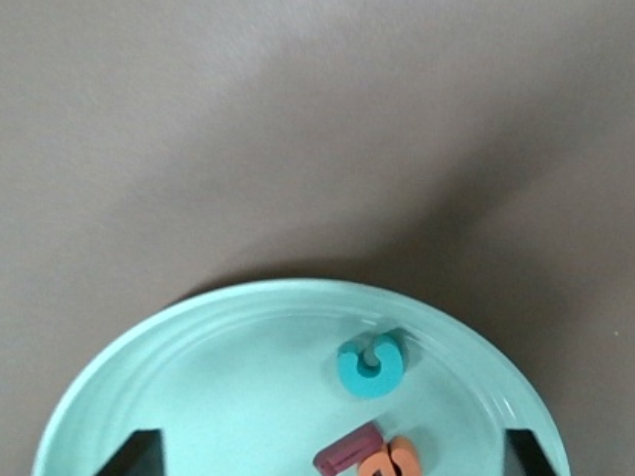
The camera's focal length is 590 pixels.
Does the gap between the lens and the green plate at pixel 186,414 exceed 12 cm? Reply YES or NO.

YES

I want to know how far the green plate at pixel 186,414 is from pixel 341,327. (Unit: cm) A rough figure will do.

7 cm

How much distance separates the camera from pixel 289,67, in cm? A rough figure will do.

20 cm

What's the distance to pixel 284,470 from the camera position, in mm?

235 mm

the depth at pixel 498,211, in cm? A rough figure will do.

21 cm

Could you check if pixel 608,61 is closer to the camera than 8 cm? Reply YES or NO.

NO

